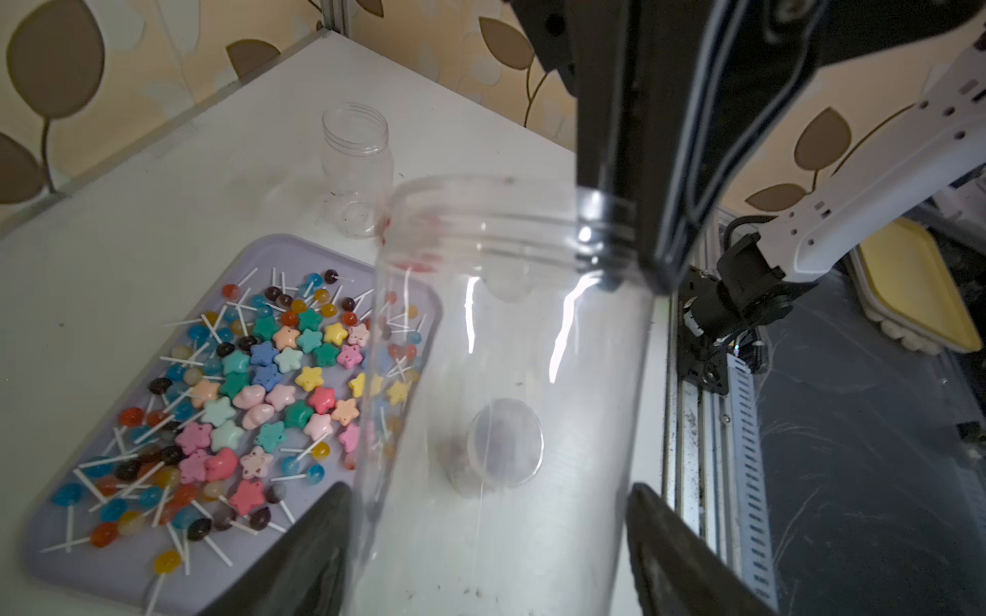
[INFO] the lavender tray at (111, 572) from fingertips, gripper axes: left by 270 mm; down by 178 mm; forward by 76 mm
[INFO] the jar at (357, 159) from fingertips, gripper axes: left by 134 mm; up by 57 mm; forward by 307 mm
